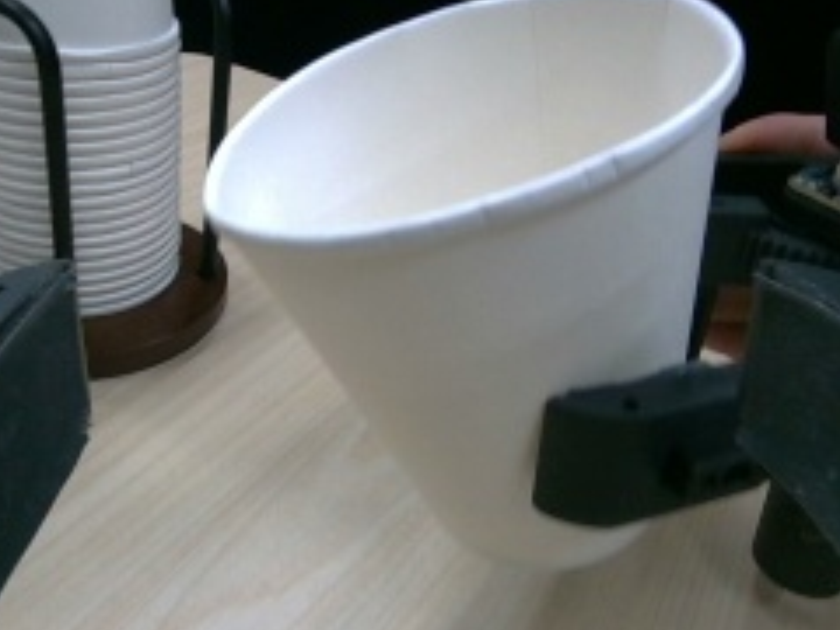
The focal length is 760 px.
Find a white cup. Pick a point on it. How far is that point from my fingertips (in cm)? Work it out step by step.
Where the fingertips would meet: at (418, 289), depth ≈ 11.4 cm
White cup: at (519, 281), depth ≈ 10.0 cm
Forward = object depth − fingertip depth = 10.0 − 11.4 = -1.4 cm
Right of the fingertips ≈ 1.2 cm
Down from the fingertips ≈ -0.2 cm
Straight-line distance = √(forward² + right² + down²) = √((-1.4)² + 1.2² + (-0.2)²) = 1.9 cm
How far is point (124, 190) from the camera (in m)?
0.26
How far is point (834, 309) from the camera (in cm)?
6.6
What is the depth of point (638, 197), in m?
0.10
